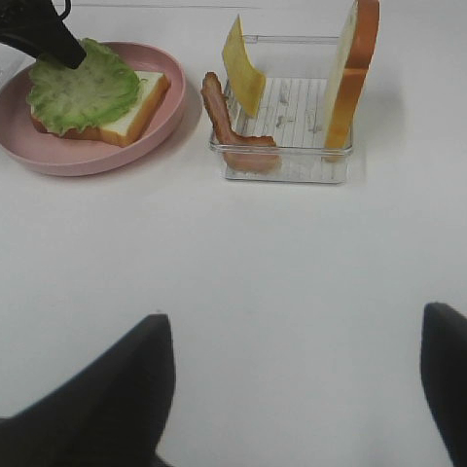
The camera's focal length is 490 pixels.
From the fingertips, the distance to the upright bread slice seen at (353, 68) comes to 33.3 centimeters.
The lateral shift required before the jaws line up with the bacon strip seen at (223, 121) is 5.6 centimeters left.
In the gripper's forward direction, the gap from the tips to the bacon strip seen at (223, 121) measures 35.7 centimeters.
